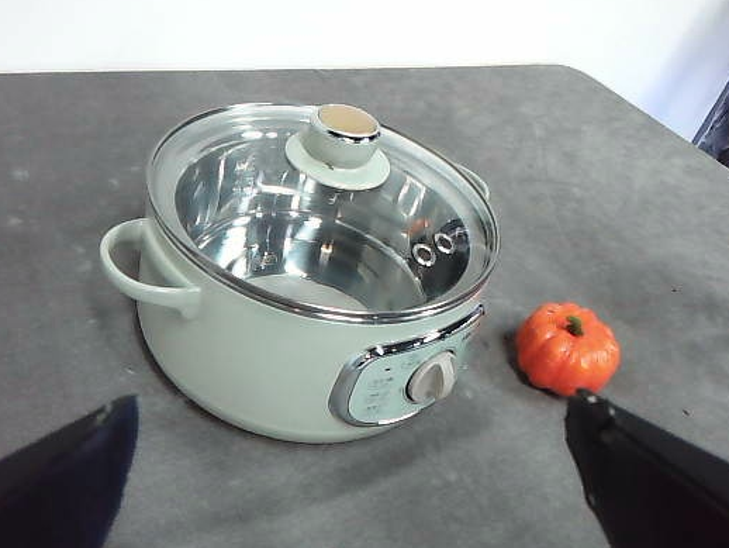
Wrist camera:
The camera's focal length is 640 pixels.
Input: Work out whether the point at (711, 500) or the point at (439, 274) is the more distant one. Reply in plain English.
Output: The point at (439, 274) lies farther out.
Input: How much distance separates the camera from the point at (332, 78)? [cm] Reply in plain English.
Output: It's 93.2 centimeters away.
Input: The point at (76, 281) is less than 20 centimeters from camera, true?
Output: no
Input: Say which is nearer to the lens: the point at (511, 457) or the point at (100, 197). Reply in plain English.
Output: I'd say the point at (511, 457).
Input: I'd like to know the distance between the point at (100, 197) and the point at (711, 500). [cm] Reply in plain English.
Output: ~60.1 centimeters
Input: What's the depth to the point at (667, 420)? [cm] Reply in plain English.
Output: Its depth is about 54.6 centimeters.
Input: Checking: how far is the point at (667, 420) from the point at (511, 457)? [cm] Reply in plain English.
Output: I get 16.3 centimeters.
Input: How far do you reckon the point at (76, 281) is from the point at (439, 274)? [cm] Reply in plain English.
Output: I'd say 29.0 centimeters.
